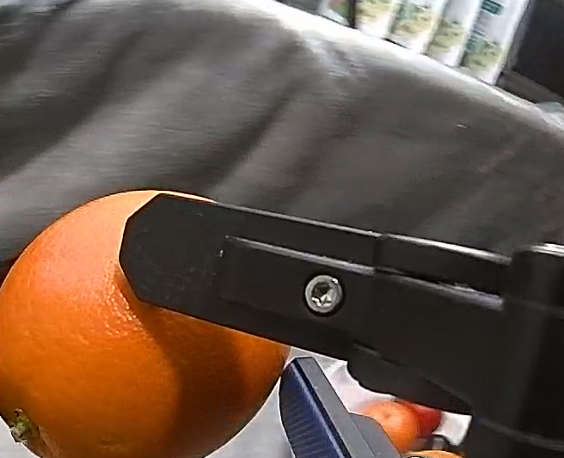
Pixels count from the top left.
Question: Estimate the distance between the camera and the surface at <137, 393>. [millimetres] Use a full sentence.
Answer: The distance between the lens and the surface at <137, 393> is 89 mm.

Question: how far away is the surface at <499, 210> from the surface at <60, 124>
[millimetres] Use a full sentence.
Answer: distance from the surface at <60, 124> to the surface at <499, 210> is roughly 410 mm

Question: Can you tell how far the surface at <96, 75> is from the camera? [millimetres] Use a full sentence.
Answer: In camera coordinates, the surface at <96, 75> has a depth of 261 mm.

